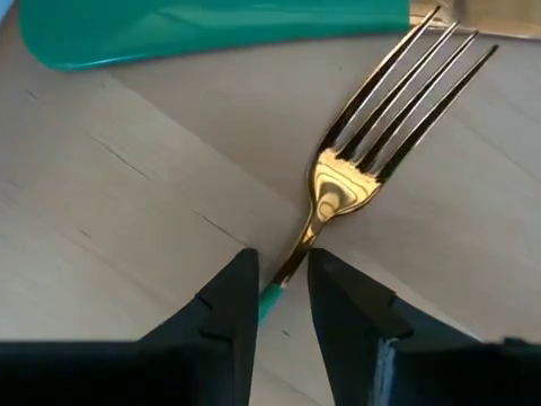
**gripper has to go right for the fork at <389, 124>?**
Yes

